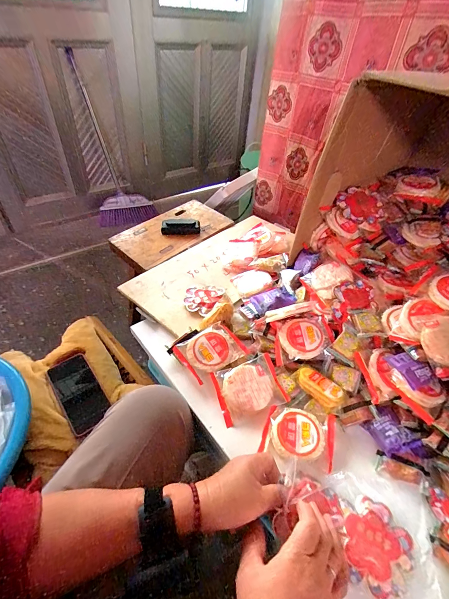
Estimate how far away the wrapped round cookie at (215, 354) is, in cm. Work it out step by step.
Edges: (184, 366), (234, 334)
True size ≈ 11.1 cm
Size in the image = √((234 − 184)² + (366 − 334)²) = 59 px
Focal length ≈ 300 px
Distance from the camera = focal length × true size / size in the image = 300 × 11.1 / 59 = 56.4 cm
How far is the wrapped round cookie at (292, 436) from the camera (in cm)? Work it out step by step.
Edges: (258, 448), (334, 448)
True size ≈ 11.4 cm
Size in the image = 334 − 258 = 76 px
Distance from the camera = focal length × true size / size in the image = 300 × 11.4 / 76 = 45.0 cm
